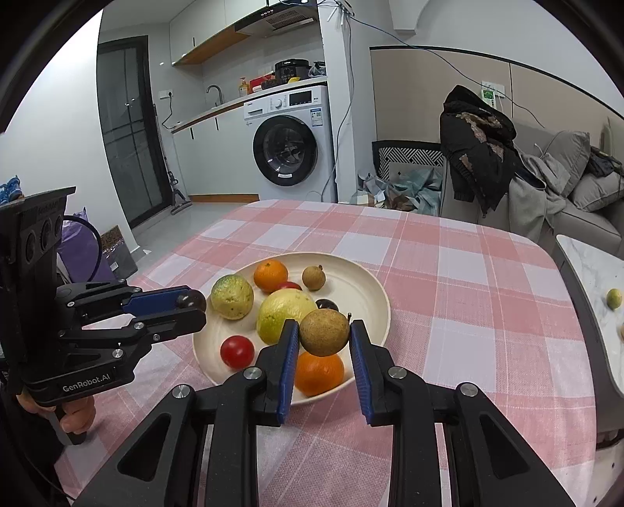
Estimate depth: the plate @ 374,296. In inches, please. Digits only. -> 9.2
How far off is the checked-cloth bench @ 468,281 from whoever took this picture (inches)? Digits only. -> 10.0
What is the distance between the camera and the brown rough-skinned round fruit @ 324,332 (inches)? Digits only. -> 4.2
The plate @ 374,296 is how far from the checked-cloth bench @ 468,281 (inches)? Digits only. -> 5.1
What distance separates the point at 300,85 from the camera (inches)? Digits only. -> 44.4
